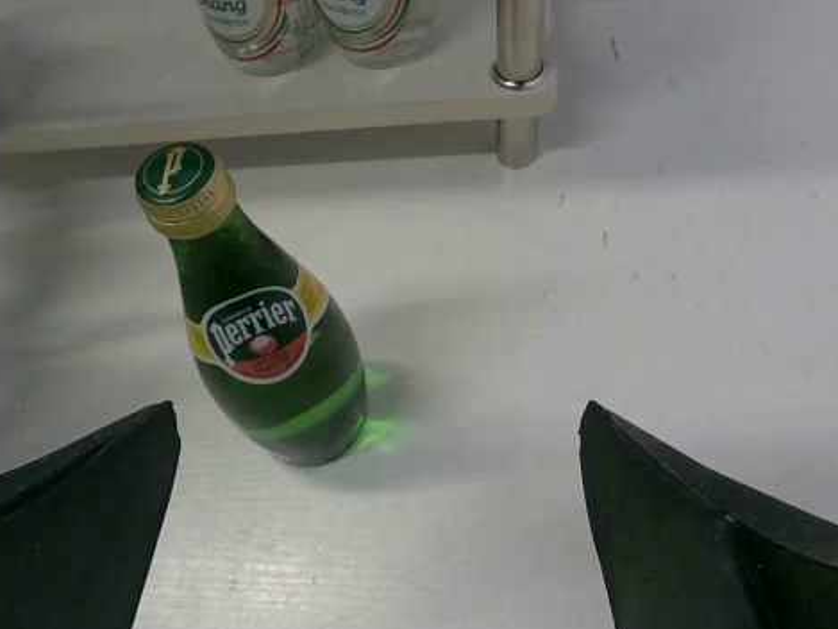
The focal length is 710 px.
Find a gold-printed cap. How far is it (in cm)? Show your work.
Location: (184, 188)
Edge pixels: (159, 151), (210, 231)
Span in pixels = sqrt((210 - 159)**2 + (231 - 151)**2) = 95 px
Actual span ~ 2.7 cm
Distance = focal length * actual span / span in pixels = 710 * 2.7 / 95 = 20.2 cm
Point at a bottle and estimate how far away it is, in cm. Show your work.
Location: (272, 342)
Edge pixels: (188, 337), (306, 270)
Span in pixels = sqrt((306 - 188)**2 + (337 - 270)**2) = 136 px
Actual span ~ 5.0 cm
Distance = focal length * actual span / span in pixels = 710 * 5.0 / 136 = 26.1 cm
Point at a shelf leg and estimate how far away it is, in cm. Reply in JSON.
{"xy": [515, 149], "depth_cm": 41.7}
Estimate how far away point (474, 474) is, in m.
0.342
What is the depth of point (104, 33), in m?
0.442
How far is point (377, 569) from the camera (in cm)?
32.6
